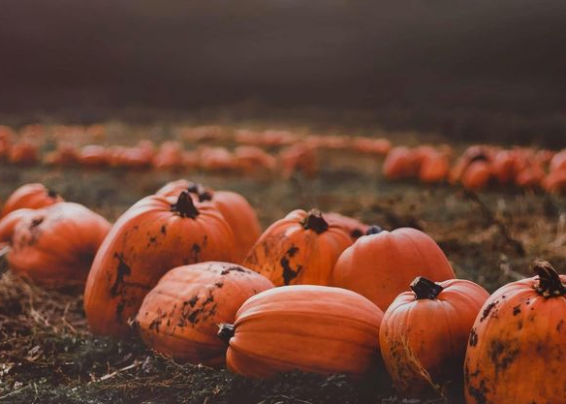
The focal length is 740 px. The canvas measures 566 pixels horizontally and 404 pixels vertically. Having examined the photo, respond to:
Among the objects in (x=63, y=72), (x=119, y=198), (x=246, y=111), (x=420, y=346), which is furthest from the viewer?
(x=246, y=111)

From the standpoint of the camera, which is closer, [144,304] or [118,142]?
[144,304]

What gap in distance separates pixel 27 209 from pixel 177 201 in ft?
5.13

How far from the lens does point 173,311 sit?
2.72 m

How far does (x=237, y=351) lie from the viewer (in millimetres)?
2438

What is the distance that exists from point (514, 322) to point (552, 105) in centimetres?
601

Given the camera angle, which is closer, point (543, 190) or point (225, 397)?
point (225, 397)

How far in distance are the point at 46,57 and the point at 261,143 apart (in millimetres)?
4098

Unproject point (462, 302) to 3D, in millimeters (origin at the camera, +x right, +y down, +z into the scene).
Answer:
(576, 322, 2329)

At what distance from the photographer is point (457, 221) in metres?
5.31

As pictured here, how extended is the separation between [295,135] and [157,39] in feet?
13.6

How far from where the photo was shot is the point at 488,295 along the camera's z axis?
8.05ft

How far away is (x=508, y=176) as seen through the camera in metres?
7.05

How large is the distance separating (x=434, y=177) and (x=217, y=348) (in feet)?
17.4

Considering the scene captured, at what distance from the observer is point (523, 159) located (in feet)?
23.8

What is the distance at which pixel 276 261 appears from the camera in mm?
3069

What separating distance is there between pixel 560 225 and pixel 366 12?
3.04 m

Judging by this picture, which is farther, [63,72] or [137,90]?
[137,90]

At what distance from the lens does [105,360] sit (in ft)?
9.13

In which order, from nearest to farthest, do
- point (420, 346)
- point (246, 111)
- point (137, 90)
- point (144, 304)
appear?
point (420, 346), point (144, 304), point (137, 90), point (246, 111)

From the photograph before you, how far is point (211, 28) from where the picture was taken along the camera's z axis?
25.9 feet

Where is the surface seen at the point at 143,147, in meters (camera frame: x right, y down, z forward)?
(-1.70, -0.67, 9.17)

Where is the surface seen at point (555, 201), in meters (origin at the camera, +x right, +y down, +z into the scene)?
(2.34, -0.01, 6.18)
